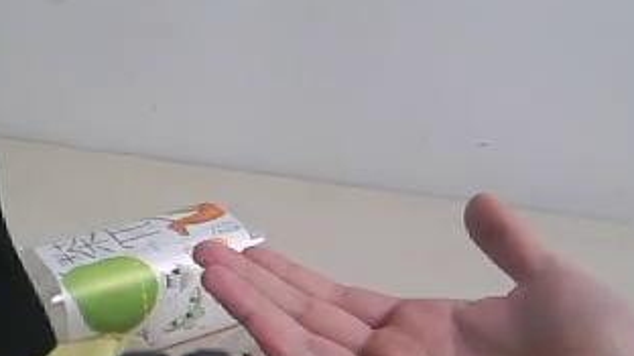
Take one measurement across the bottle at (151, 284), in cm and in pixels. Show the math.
True size ≈ 6.8 cm
Edges: (135, 222), (167, 346)
Size in pixels = √((167 − 135)² + (346 − 222)²) = 128 px
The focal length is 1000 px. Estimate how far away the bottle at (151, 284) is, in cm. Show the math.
Distance = focal length × true size / size in pixels = 1000 × 6.8 / 128 = 53.1 cm
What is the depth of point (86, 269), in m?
0.51
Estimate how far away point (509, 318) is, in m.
0.35
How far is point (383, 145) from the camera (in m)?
0.72
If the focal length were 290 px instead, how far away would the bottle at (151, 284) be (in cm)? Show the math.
Distance = focal length × true size / size in pixels = 290 × 6.8 / 128 = 15.4 cm
